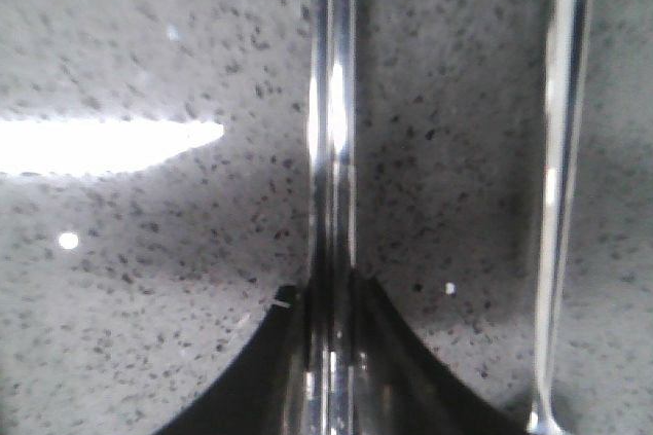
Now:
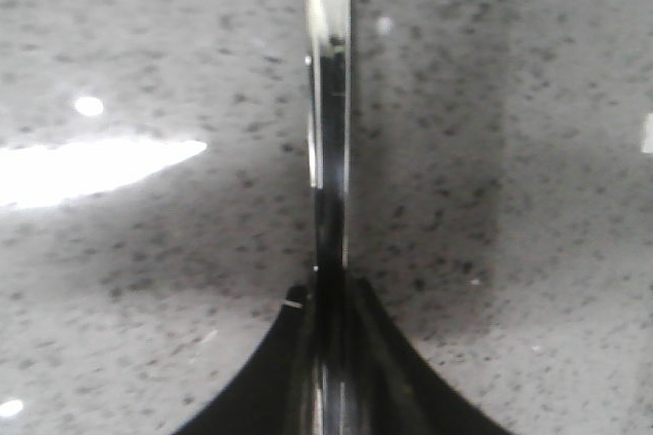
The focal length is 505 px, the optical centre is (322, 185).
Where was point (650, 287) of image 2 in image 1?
out of view
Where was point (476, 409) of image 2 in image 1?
on the gripper
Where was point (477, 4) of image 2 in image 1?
out of view
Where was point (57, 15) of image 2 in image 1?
out of view
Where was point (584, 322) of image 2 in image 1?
out of view
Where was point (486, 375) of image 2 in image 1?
out of view
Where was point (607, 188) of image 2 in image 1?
out of view
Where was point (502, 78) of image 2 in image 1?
out of view
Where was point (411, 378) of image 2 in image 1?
on the gripper
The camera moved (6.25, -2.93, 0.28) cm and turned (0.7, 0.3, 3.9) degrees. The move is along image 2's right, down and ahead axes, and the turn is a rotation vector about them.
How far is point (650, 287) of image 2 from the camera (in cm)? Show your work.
In image 1: out of view, so can't triangulate
Depth ≈ 13.5 cm
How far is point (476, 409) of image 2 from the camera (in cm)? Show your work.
In image 1: it moves with the camera, so can't triangulate
Depth ≈ 6.6 cm
